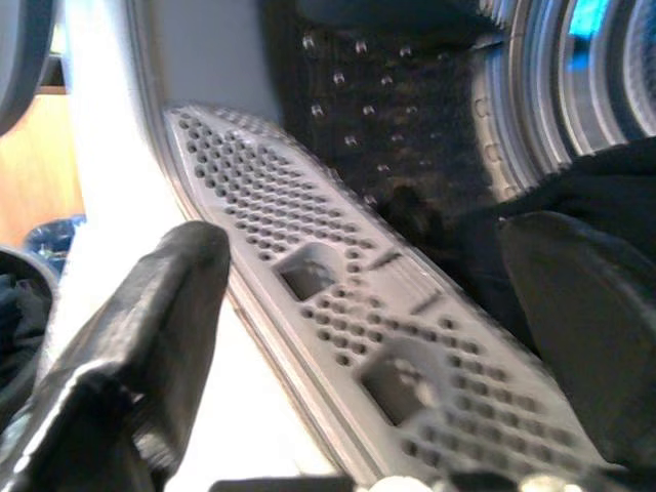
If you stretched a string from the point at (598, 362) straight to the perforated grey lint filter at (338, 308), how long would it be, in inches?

The direct distance between the point at (598, 362) and the perforated grey lint filter at (338, 308) works out to 4.0in.

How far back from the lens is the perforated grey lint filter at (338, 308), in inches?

The camera is separated from the perforated grey lint filter at (338, 308) by 6.4in.

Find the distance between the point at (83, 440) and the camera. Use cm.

Seen from the camera, the point at (83, 440) lies at a depth of 5.4cm.

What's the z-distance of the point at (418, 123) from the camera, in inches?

Measured from the camera, the point at (418, 123) is 20.1in away.

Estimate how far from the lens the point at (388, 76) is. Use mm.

From the lens, the point at (388, 76) is about 440mm away.

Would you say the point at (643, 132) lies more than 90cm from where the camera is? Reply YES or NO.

NO.

